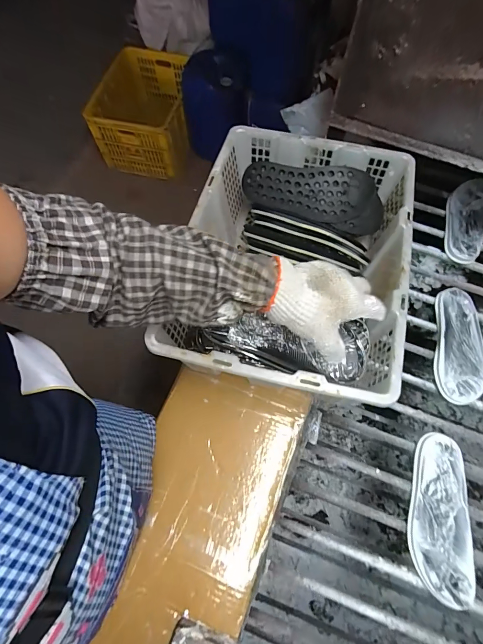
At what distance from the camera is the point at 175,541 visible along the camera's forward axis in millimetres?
495

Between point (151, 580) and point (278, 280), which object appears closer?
point (278, 280)

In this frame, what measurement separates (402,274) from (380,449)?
842mm

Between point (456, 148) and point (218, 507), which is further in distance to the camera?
point (456, 148)

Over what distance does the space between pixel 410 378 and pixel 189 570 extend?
517 mm

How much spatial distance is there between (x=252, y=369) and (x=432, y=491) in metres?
0.40

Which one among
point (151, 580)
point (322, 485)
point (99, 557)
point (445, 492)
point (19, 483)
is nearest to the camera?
point (19, 483)

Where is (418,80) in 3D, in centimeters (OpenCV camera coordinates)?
(29.8, -40.4, 54.7)

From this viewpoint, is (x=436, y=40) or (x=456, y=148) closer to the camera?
(x=436, y=40)

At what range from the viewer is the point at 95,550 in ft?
0.96

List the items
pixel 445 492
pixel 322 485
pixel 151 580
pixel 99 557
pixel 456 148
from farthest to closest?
1. pixel 322 485
2. pixel 456 148
3. pixel 445 492
4. pixel 151 580
5. pixel 99 557

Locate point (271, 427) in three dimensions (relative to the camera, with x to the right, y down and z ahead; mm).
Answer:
(53, 184, 559)

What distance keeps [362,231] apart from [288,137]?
234 mm

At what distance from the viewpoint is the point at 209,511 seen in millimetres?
512

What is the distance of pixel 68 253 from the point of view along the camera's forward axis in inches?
10.81

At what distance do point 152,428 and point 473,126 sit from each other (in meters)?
0.76

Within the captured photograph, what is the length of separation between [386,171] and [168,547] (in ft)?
2.50

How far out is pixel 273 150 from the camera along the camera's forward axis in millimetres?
670

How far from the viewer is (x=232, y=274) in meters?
0.34

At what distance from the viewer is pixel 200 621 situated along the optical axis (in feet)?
1.49

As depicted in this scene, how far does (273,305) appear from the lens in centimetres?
34.3

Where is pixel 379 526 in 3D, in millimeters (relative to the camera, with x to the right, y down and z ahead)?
(454, 672, 1036)

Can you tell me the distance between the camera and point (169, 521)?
0.51 metres
